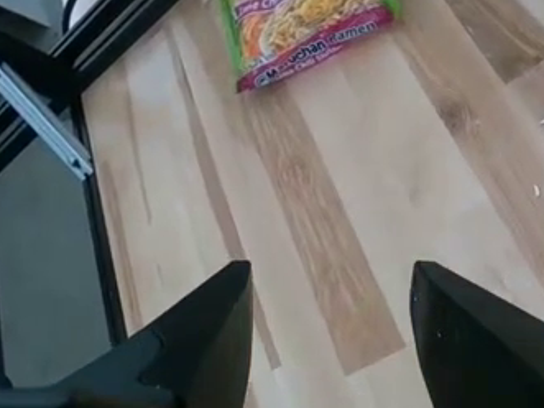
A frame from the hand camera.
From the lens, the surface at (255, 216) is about 42 cm away.
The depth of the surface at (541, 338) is 7 cm.
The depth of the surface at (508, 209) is 31 cm.
